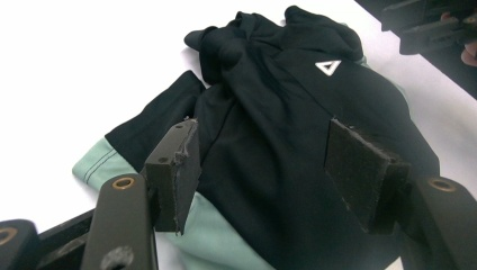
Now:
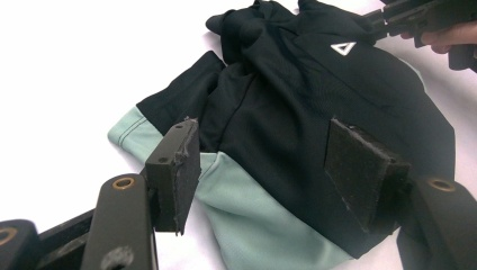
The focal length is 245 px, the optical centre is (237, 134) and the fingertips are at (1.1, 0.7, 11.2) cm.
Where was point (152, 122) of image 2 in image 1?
[123, 155]
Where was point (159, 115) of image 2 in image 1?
[130, 146]
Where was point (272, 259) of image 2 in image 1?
out of view
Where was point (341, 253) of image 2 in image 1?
out of view
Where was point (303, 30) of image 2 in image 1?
[287, 46]
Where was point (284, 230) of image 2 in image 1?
out of view
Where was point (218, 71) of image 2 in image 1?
[197, 94]
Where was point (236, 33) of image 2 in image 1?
[216, 53]
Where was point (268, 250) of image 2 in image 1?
out of view
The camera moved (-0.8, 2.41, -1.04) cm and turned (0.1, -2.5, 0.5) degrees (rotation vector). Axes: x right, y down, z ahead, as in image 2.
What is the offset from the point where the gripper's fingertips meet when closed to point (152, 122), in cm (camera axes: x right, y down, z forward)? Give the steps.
In image 1: (123, 155)
Lens distortion: small
With the camera's turn undone = (123, 155) rotated by (-0.1, 2.5, -0.5) degrees = (136, 156)
Parallax in y = 156 − 122 = 34 px
Pixels from centre = 156 − 134 = 22 px
Depth = (focal length × move down − pixels from centre × move ahead) ÷ parallax = (245 × 2.41 − 22 × (-1.04)) ÷ 34 = (590.45 − (-22.88)) ÷ 34 = 613.33 ÷ 34 = 18.0 cm
Right of the camera = (x − centre x) × depth ÷ focal length = (152 − 237) × 18.0 ÷ 245 = -6.2 cm
Down from the camera = (y − centre y) × depth ÷ focal length = (122 − 134) × 18.0 ÷ 245 = -0.9 cm
From the fingertips = (right, down, depth) − fingertips = (-6.2, -0.9, 18.0) − (1.1, 0.7, 11.2) = (-7.3, -1.6, 6.8) cm
Between the fingers? no
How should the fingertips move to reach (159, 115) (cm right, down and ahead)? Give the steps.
In image 1: (130, 146)
Lens distortion: small
With the camera's turn undone = (130, 146) rotated by (-0.1, 2.5, -0.5) degrees = (143, 147)
Parallax in y = 147 − 115 = 32 px
Pixels from centre = 147 − 134 = 13 px
Depth = (focal length × move down − pixels from centre × move ahead) ÷ parallax = (245 × 2.41 − 13 × (-1.04)) ÷ 32 = (590.45 − (-13.52)) ÷ 32 = 603.97 ÷ 32 = 18.9 cm
Right of the camera = (x − centre x) × depth ÷ focal length = (159 − 237) × 18.9 ÷ 245 = -6.0 cm
Down from the camera = (y − centre y) × depth ÷ focal length = (115 − 134) × 18.9 ÷ 245 = -1.5 cm
From the fingertips = (right, down, depth) − fingertips = (-6.0, -1.5, 18.9) − (1.1, 0.7, 11.2) = (-7.1, -2.2, 7.7) cm
Between the fingers? no
